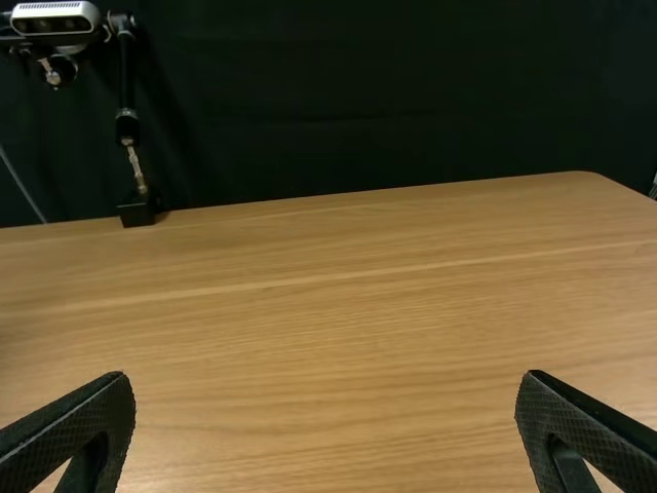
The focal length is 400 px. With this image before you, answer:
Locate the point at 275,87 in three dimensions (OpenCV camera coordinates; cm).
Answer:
(-7.5, -26.0, 64.4)

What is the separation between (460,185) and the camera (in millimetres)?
620

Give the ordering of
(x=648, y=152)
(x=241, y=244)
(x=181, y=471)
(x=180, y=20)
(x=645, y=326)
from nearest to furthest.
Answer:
(x=181, y=471) → (x=645, y=326) → (x=241, y=244) → (x=180, y=20) → (x=648, y=152)

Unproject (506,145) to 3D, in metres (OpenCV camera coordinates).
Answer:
(0.326, -0.182, 0.699)

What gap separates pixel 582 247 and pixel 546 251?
0.141 ft

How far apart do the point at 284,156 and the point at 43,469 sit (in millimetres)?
661

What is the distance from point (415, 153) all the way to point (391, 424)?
1.755ft

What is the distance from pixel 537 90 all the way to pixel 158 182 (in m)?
0.669

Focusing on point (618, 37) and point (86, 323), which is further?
point (618, 37)

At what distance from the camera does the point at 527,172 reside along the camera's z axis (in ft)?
2.373

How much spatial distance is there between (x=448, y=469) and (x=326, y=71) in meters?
0.580

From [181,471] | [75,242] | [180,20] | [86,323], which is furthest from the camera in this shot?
[180,20]

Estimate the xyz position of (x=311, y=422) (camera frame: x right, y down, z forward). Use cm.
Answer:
(-0.7, 11.9, 27.0)

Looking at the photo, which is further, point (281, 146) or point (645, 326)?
point (281, 146)

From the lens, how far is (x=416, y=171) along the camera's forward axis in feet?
2.348

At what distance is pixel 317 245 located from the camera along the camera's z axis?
1.587 ft

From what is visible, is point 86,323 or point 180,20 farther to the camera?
point 180,20

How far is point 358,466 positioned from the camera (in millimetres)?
240

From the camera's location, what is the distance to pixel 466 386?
28.5 centimetres

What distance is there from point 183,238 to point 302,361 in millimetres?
287

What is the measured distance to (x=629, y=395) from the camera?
10.57 inches

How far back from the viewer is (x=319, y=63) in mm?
629

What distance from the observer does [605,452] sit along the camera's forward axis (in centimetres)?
6.5
